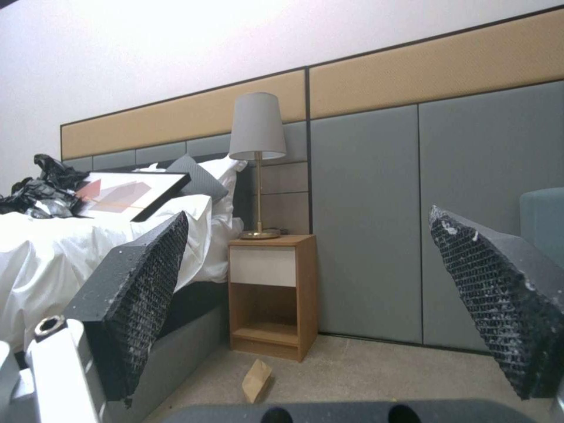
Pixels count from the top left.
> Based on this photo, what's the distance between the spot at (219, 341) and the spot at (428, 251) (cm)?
113.0cm
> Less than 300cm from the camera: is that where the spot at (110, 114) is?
yes
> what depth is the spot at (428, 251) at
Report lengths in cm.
142.2cm
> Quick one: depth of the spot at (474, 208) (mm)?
1354mm
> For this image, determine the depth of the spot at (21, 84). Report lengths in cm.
264.8cm
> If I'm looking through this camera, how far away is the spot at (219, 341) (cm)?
150.4cm
